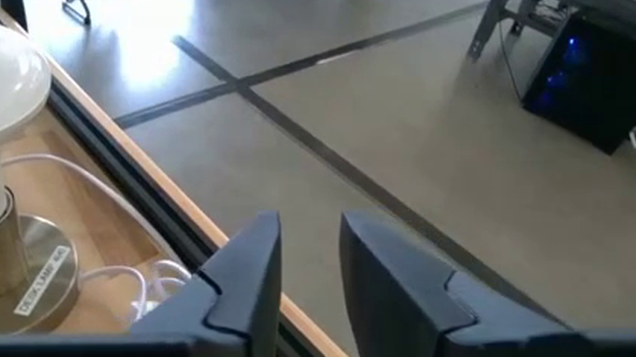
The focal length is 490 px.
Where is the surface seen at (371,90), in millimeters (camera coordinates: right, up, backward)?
(238, 405, -2282)

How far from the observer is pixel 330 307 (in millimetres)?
1358

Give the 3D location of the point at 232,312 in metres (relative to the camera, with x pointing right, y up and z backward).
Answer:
(-0.011, -0.017, -0.063)

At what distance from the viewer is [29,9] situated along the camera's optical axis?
218.2cm

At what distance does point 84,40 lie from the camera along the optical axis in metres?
2.08

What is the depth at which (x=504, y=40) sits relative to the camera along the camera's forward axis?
119.71 inches

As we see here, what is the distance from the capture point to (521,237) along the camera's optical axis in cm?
176.8

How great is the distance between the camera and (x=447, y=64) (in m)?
2.66

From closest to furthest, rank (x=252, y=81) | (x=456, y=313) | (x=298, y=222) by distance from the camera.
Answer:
(x=456, y=313)
(x=298, y=222)
(x=252, y=81)

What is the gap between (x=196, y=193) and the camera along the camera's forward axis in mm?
1553

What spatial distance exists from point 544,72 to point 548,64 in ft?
0.13

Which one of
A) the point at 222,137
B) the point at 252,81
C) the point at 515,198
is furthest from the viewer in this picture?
the point at 252,81

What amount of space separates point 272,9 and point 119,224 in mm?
2550

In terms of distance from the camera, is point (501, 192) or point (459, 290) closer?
point (459, 290)

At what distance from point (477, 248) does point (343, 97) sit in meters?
0.87

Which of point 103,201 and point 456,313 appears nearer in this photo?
point 456,313

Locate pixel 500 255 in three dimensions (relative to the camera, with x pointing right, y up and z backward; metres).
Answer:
(0.587, -0.249, -1.679)

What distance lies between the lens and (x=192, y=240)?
351 mm

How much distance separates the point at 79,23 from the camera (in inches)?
86.01

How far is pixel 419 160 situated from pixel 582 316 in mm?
743

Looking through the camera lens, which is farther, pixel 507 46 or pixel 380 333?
pixel 507 46

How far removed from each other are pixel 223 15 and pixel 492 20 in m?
1.45

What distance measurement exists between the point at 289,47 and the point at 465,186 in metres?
1.09
